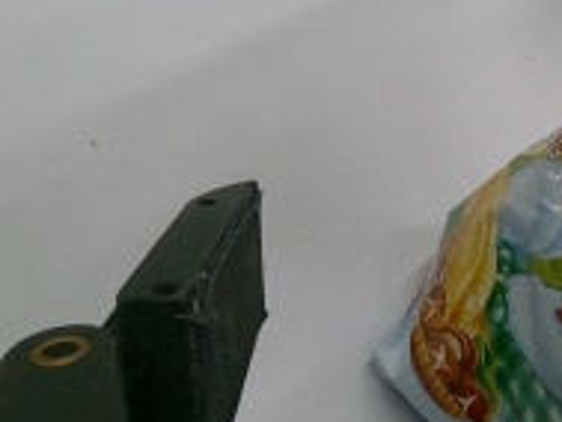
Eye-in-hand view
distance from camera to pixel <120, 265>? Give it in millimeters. 202 millimeters
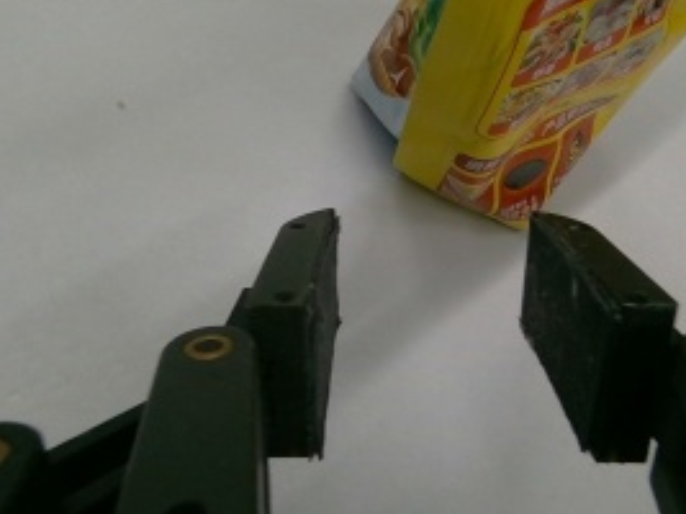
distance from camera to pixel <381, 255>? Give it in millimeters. 164 millimeters
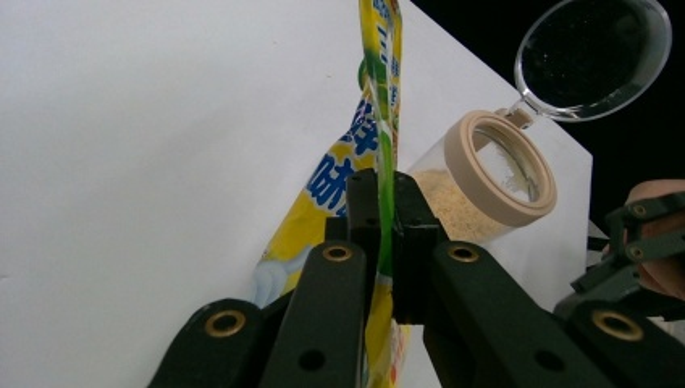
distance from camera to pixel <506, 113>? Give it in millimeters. 250 millimeters
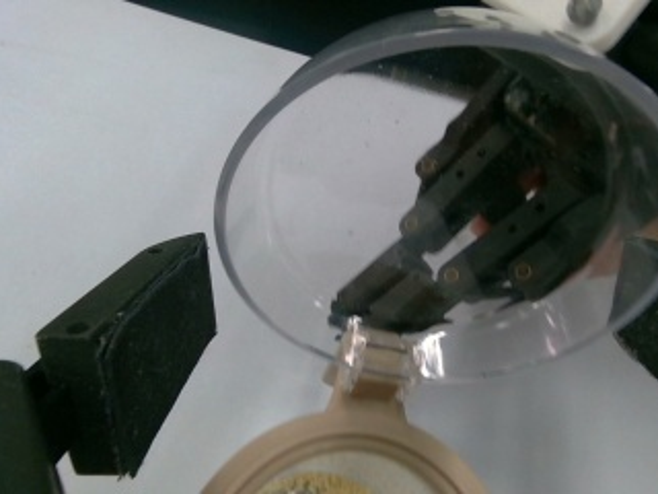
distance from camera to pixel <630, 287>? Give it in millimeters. 76 millimeters
